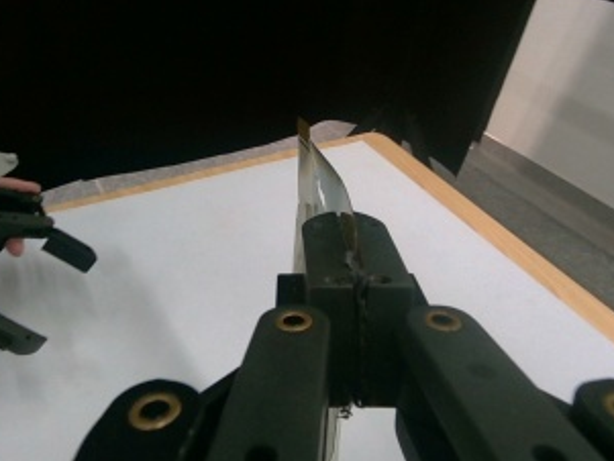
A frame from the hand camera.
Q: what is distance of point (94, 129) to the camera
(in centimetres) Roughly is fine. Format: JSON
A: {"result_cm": 107}
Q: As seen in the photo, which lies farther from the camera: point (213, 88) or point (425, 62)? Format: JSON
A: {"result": "point (425, 62)"}
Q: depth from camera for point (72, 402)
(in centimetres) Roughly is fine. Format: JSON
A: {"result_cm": 31}
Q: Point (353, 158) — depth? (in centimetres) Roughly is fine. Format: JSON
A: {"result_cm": 58}
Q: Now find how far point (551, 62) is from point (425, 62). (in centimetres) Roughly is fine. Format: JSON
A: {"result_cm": 51}
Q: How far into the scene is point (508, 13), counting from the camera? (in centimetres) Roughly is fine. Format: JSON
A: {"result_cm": 110}
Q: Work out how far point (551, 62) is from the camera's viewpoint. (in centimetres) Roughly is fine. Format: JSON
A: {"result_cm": 155}
